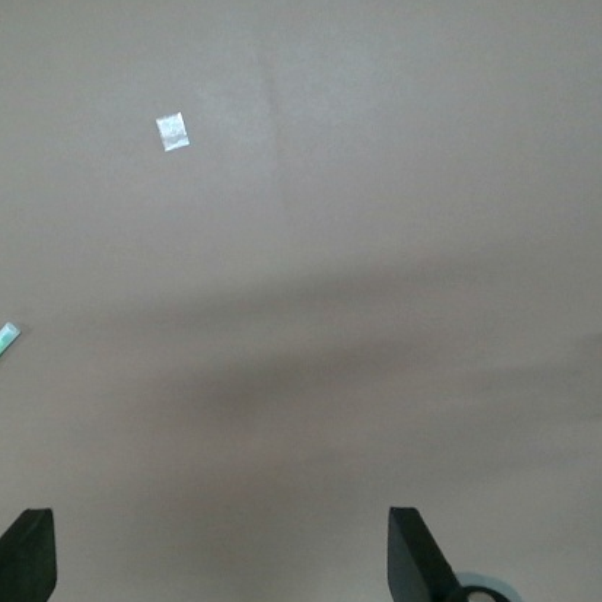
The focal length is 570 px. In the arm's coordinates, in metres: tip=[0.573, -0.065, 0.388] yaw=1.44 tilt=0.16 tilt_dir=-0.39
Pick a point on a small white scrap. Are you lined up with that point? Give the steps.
Small white scrap: at (174, 131)
Spot straight below the gripper: (263, 273)
Error right in the picture ≈ -0.080 m
Error up in the picture ≈ 0.134 m
Picture right, in the arm's axes = (cos(yaw), sin(yaw)) = (cos(1.44), sin(1.44)) = (0.130, 0.991)
Picture up, in the arm's axes = (-sin(yaw), cos(yaw)) = (-0.991, 0.130)
Move = error right * picture right + error up * picture up = -0.080 * (0.130, 0.991) + 0.134 * (-0.991, 0.130) = (-0.143, -0.062) m
New position = tip + move = (0.573, -0.065) + (-0.143, -0.062) = (0.430, -0.127) m
Distance to move = sqrt((-0.143)^2 + (-0.062)^2) = 0.156 m
Lined up (within 0.02 m)? 0.156 >= 0.02, so no
